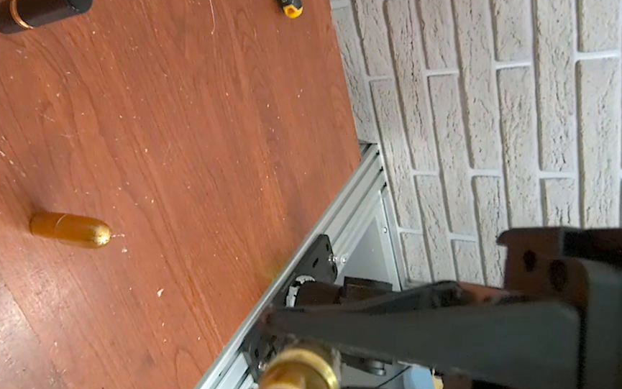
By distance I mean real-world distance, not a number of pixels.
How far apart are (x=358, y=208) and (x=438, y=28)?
0.27 meters

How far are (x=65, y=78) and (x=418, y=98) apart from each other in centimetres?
52.2

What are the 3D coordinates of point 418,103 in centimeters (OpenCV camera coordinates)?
(15.6, -12.9, 73.2)

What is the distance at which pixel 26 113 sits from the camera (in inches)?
12.14

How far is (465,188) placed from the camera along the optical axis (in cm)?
77.2

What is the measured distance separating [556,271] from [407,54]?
1.958 ft

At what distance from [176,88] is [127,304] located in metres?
0.18

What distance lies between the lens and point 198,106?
0.45 m

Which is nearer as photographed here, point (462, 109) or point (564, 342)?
point (564, 342)

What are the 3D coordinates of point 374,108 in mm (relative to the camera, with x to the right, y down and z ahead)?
(96, -128, 770)

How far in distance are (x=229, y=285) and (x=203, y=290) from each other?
3.7 centimetres

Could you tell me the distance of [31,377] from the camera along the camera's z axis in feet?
1.07

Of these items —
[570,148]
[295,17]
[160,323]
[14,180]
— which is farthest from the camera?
[570,148]

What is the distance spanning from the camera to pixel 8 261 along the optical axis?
12.09 inches

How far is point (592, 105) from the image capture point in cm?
62.7

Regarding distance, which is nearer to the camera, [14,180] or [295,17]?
[14,180]

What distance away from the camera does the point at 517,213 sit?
75.6 cm

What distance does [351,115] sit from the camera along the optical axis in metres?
0.72

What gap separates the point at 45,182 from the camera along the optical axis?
32.5cm

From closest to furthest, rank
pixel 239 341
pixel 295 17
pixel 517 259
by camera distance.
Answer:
pixel 517 259
pixel 239 341
pixel 295 17

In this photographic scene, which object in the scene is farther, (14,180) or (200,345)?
(200,345)

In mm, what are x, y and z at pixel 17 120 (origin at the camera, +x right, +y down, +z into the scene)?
(-197, -46, 304)

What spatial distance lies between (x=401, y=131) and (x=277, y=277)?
1.060 ft
